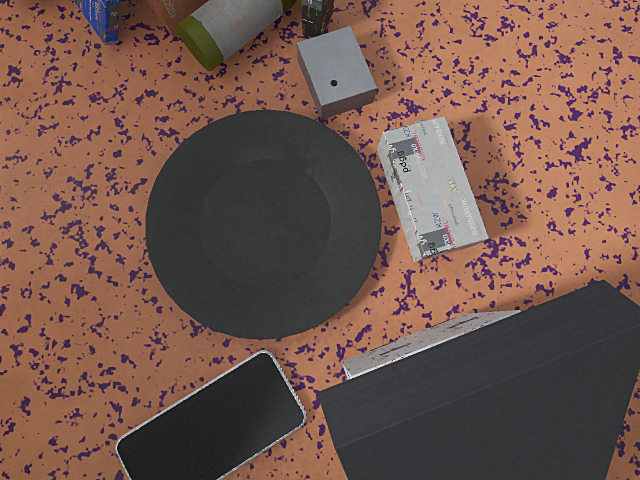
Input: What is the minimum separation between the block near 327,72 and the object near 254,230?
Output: 1 centimetre
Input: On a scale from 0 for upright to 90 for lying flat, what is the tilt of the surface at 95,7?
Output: 30°
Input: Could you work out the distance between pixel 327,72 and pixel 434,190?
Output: 15 centimetres
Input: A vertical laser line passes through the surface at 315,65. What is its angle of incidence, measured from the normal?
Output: 0°
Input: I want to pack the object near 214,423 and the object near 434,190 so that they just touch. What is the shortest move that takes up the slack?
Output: 15 centimetres
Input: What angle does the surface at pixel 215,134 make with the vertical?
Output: 80°
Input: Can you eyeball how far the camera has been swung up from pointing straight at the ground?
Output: 11°
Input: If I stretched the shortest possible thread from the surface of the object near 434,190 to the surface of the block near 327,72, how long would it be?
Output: 5 centimetres
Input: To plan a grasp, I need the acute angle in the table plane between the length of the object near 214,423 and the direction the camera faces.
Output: 54°
